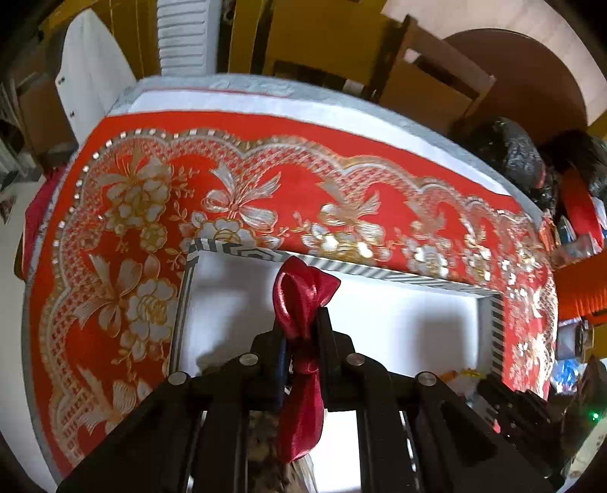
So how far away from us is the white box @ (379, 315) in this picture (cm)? Around 19.1 cm.
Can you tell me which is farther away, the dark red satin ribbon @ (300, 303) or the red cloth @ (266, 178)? The red cloth.
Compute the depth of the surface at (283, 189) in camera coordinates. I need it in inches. Around 8.3 in.
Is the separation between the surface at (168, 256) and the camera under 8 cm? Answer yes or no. No.
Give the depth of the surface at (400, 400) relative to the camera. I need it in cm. Around 6.2 cm.
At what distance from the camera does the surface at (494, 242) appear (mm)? Around 286 mm.
